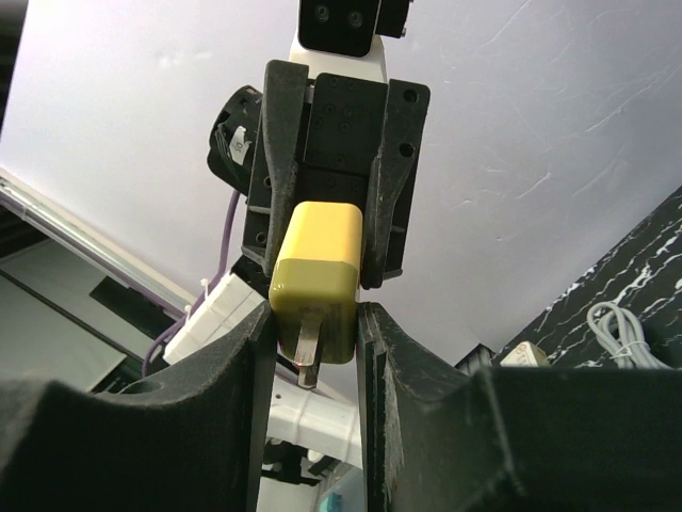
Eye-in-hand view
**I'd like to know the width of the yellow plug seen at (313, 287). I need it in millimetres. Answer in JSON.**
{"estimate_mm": 25}

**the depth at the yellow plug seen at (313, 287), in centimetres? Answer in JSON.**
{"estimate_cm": 12.4}

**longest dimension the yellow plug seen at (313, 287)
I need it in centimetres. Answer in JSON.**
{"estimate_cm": 6.3}

